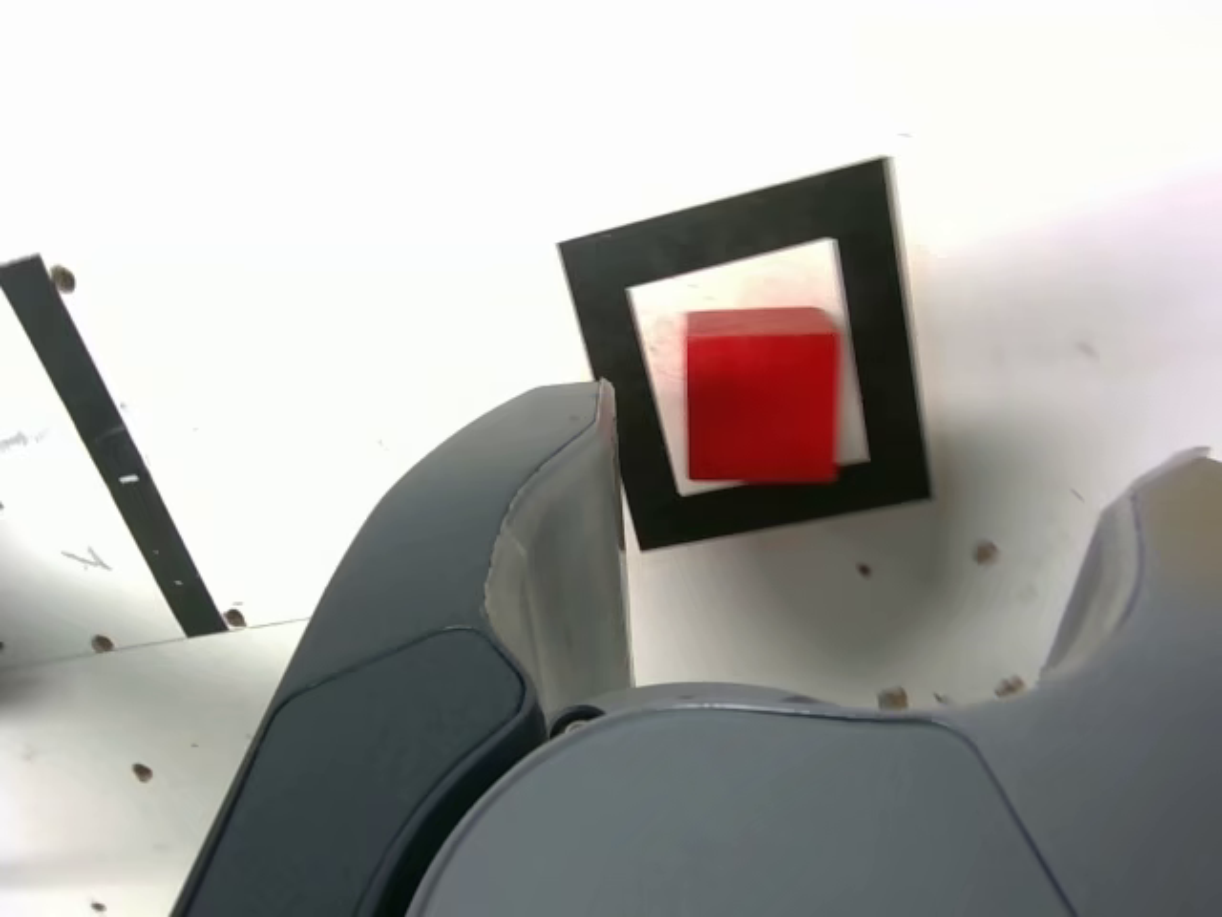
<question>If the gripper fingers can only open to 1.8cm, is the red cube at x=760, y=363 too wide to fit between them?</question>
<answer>Yep</answer>
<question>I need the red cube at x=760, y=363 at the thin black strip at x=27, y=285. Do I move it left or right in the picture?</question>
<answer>Left</answer>
